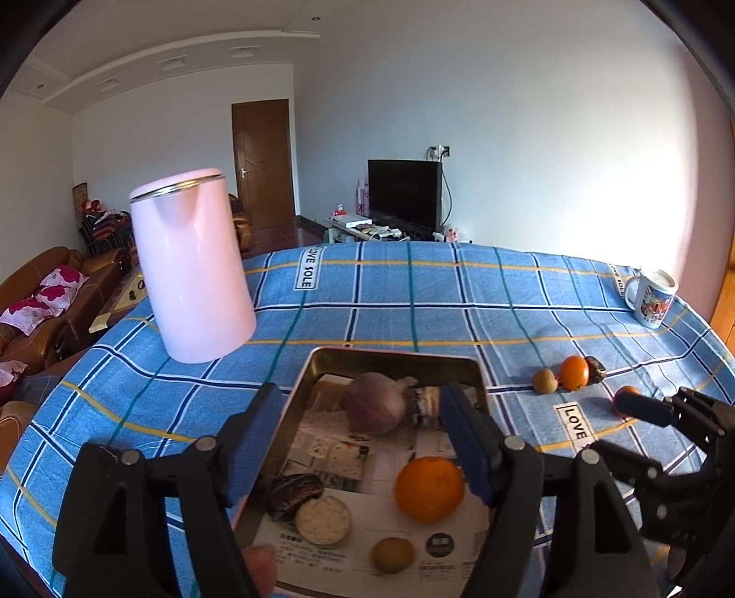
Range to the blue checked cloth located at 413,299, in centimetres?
39.2 cm
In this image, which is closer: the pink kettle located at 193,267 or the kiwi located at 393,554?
the kiwi
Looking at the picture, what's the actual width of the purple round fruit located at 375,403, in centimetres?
5.1 cm
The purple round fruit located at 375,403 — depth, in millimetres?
203 mm
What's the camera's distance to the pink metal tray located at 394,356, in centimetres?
24.1 cm
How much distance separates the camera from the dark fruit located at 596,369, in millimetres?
227 mm
